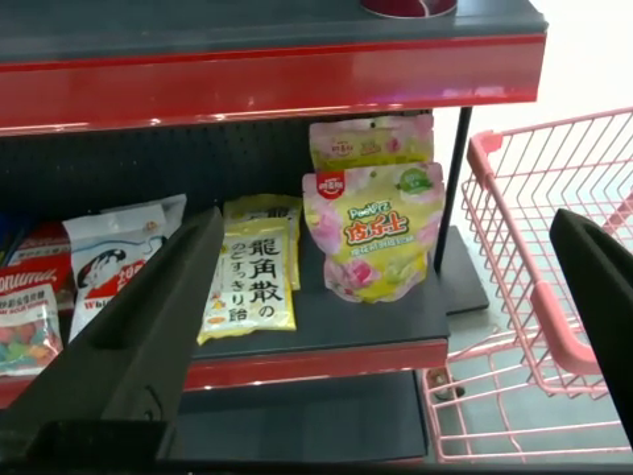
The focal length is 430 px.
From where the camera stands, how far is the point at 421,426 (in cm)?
86.4

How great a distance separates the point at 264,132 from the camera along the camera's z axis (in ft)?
2.151

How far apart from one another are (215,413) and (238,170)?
0.528 m

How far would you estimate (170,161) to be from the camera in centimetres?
69.3

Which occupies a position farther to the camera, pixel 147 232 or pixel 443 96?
pixel 147 232

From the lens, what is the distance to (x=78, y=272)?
24.91 inches

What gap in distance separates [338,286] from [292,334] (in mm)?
90

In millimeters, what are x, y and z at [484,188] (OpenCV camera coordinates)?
(193, -57, 480)

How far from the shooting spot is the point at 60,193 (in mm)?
736

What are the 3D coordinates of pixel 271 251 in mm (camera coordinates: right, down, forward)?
(-66, 20, 647)

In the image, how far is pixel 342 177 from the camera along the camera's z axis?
0.514 metres

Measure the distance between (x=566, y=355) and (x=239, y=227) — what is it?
49.4 cm

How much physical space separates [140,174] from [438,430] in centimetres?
73.1

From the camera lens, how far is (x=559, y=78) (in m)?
1.994

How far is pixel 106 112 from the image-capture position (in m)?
0.265

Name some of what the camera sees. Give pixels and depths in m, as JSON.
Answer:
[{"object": "green pouch", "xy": [371, 226], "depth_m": 0.526}, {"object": "pink cart", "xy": [570, 346], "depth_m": 0.320}]

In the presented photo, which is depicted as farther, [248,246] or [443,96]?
[248,246]
